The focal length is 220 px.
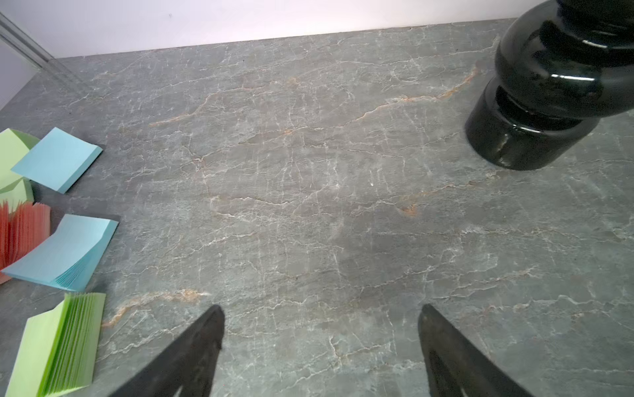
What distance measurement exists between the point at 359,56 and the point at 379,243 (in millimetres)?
276

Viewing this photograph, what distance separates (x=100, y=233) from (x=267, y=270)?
0.215 metres

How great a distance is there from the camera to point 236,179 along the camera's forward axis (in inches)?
11.03

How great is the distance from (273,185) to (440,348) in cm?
22.0

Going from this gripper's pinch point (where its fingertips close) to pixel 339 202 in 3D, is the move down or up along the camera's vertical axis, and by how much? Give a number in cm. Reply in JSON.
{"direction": "up", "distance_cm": 4.1}

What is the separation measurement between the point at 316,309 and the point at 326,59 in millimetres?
335

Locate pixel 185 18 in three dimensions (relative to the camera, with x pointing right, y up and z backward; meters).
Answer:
(-0.249, 0.302, -0.412)

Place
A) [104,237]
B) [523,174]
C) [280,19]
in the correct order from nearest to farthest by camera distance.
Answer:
1. [523,174]
2. [104,237]
3. [280,19]

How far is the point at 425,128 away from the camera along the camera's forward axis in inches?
10.56

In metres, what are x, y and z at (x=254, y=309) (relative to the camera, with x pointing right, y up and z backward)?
(-0.060, -0.102, -0.210)

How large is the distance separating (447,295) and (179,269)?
266 millimetres

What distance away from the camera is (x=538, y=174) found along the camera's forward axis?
8.78 inches

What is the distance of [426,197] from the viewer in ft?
0.759

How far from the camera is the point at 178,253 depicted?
24.8 centimetres

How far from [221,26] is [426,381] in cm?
55.0

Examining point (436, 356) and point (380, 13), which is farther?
point (380, 13)

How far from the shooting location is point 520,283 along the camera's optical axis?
186mm

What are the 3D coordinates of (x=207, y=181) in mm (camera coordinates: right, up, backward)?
(-144, 14, -286)

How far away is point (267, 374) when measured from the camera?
0.610 ft

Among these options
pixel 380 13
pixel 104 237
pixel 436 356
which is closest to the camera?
pixel 436 356

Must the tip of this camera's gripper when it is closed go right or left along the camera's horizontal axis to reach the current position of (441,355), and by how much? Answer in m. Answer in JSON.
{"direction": "right", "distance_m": 0.043}

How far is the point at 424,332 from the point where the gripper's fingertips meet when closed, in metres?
0.043

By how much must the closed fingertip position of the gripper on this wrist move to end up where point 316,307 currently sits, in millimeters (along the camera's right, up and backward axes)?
(-3, -46, -107)

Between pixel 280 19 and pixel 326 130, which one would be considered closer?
pixel 326 130

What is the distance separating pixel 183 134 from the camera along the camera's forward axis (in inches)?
13.15

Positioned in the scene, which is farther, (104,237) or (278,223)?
(104,237)

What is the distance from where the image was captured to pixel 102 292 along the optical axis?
244mm
